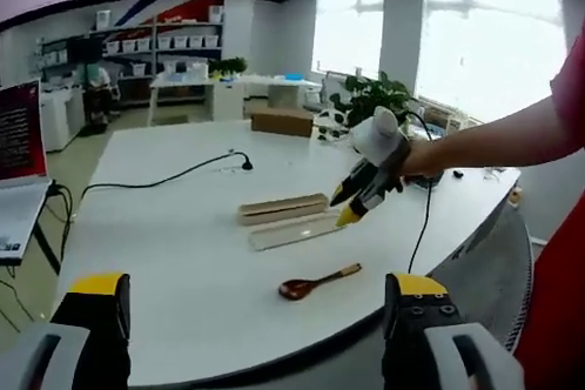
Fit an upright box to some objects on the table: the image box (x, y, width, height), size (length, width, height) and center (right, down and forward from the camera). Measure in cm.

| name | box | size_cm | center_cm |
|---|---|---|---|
| brown wooden spoon | [278, 263, 84, 38] | [17.7, 3.5, 1.7] | [5.8, 15.8, 44.8] |

